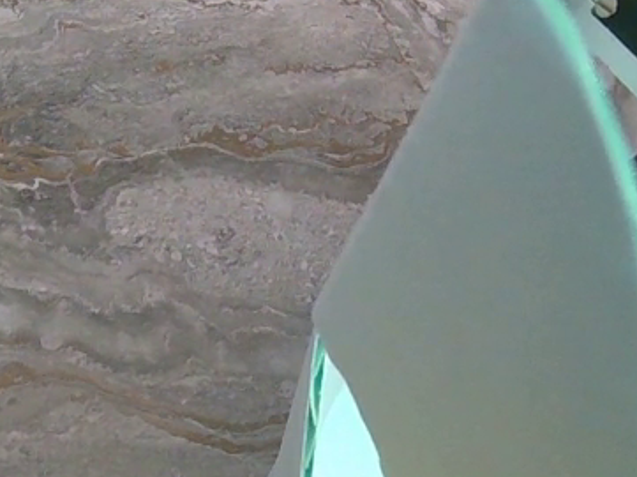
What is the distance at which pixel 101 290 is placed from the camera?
0.214 metres

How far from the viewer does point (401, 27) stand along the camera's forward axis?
35.2cm

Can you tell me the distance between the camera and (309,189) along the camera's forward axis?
27.0 centimetres

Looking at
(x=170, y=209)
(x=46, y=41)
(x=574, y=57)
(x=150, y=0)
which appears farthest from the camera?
(x=150, y=0)

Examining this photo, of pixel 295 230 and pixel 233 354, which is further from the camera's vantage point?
pixel 295 230

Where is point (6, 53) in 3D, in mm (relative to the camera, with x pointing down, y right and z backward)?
(-67, -115, -253)

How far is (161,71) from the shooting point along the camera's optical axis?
276 millimetres

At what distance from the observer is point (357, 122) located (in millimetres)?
301

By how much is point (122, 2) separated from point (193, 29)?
0.100 feet

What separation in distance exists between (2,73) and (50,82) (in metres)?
0.016

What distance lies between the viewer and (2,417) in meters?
0.182

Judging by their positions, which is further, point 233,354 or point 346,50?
point 346,50

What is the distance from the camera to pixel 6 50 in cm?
25.4

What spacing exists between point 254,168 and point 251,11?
0.090 metres

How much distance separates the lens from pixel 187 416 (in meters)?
0.201

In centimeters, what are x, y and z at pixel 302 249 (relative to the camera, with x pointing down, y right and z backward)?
(0.4, -0.6, -25.2)

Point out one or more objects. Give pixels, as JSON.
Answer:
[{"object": "paper box", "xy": [311, 408]}]

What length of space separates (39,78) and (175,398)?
131 millimetres
